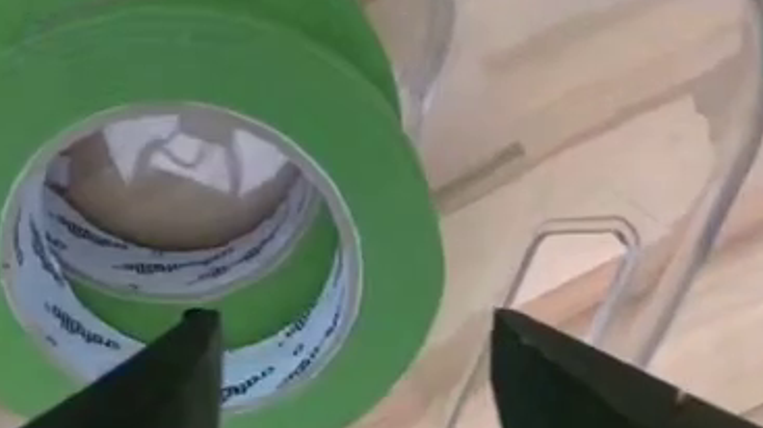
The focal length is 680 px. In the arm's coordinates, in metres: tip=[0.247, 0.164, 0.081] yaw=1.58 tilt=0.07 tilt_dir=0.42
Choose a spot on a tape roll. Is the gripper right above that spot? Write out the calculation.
Tape roll: pixel (113, 34)
Spot straight below the gripper: (326, 159)
Offset right in the picture ≈ -0.045 m
Offset up in the picture ≈ 0.043 m
Picture right, in the arm's axes = (cos(yaw), sin(yaw)) = (cos(1.58), sin(1.58)) = (-0.009, 1.000)
Picture up, in the arm's axes = (-sin(yaw), cos(yaw)) = (-1.000, -0.009)
Move = offset right × picture right + offset up × picture up = -0.045 × (-0.009, 1.000) + 0.043 × (-1.000, -0.009) = (-0.043, -0.045) m
Target = tip + move = (0.247, 0.164) + (-0.043, -0.045) = (0.204, 0.119) m
Distance to move = √((-0.043)² + (-0.045)²) = 0.062 m
Lined up (within 0.02 m)? 0.062 ≥ 0.02, so no
